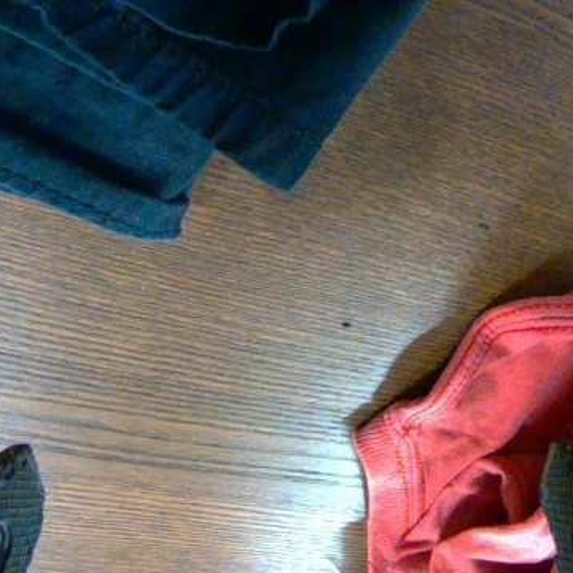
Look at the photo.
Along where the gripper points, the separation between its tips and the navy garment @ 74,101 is 0.03 m.
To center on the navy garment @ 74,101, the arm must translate left.
